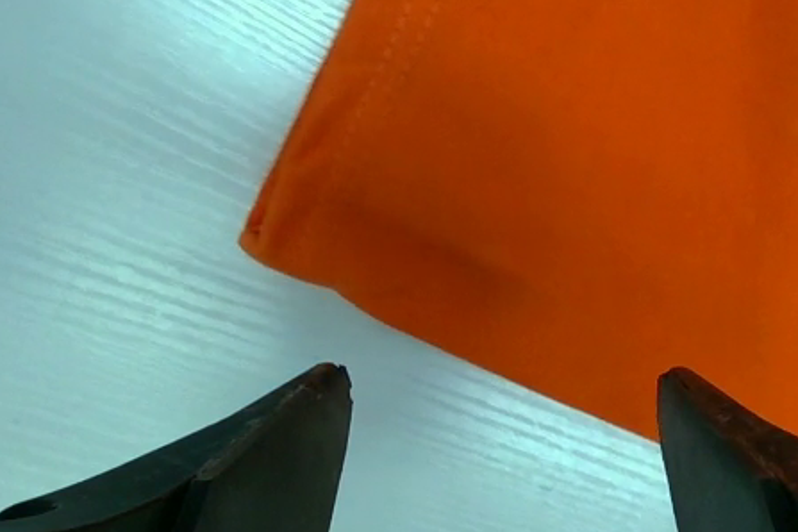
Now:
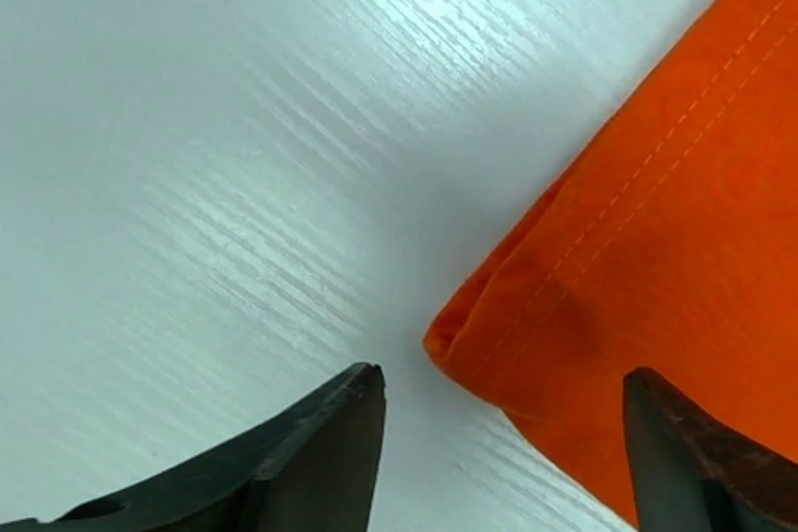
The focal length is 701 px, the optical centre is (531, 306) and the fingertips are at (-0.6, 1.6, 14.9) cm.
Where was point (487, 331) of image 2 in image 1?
[292, 215]
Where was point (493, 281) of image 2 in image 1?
[286, 171]
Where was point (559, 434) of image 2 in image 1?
[414, 310]
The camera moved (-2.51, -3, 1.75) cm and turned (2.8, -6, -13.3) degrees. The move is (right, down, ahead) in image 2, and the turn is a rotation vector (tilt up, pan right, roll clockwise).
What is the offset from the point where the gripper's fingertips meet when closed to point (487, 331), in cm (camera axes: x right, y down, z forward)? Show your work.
Match in image 1: (292, 215)
Lens distortion: small
Without the rotation = (292, 215) rotated by (-2.8, 6, 13.3) degrees = (394, 209)
Parallax in y = 209 - 331 = -122 px
Pixels from centre = 209 - 306 = -97 px
Depth = (focal length × move down - pixels from centre × move ahead) / parallax = (701 × (-3) - (-97) × 1.75) / (-122) = (-2103 - (-169.75)) / (-122) = -1933.25 / (-122) = 15.8 cm
Right of the camera = (x - centre x) × depth / focal length = (487 - 531) × 15.8 / 701 = -1.0 cm
Down from the camera = (y - centre y) × depth / focal length = (331 - 306) × 15.8 / 701 = 0.6 cm
Offset = (right, down, depth) - fingertips = (-1.0, 0.6, 15.8) - (-0.6, 1.6, 14.9) = (-0.4, -1.0, 0.9) cm
If I closed now, would that point be between the fingertips? maybe
